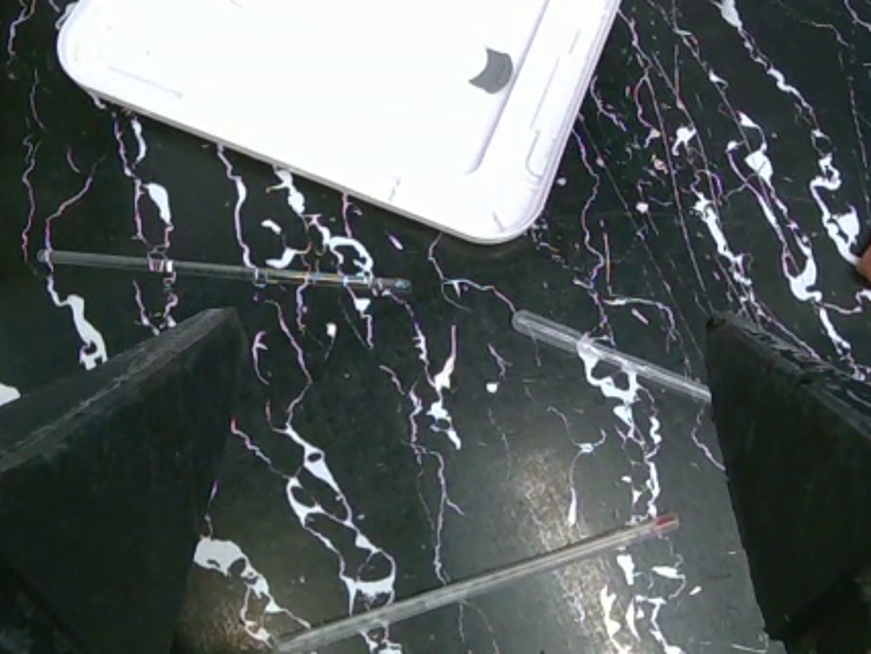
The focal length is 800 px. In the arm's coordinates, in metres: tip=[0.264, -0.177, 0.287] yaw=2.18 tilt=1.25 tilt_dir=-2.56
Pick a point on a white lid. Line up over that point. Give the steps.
White lid: pixel (391, 39)
Going straight down, the gripper lands at: (429, 465)
Error right in the picture ≈ -0.032 m
Error up in the picture ≈ 0.246 m
Picture right, in the arm's axes = (cos(yaw), sin(yaw)) = (cos(2.18), sin(2.18)) = (-0.572, 0.820)
Picture up, in the arm's axes = (-sin(yaw), cos(yaw)) = (-0.820, -0.572)
Move = error right × picture right + error up × picture up = -0.032 × (-0.572, 0.820) + 0.246 × (-0.820, -0.572) = (-0.183, -0.167) m
Target = tip + move = (0.264, -0.177) + (-0.183, -0.167) = (0.081, -0.344) m
Distance to move = √((-0.183)² + (-0.167)²) = 0.248 m
Already lined up (within 0.02 m)? 0.248 ≥ 0.02, so no
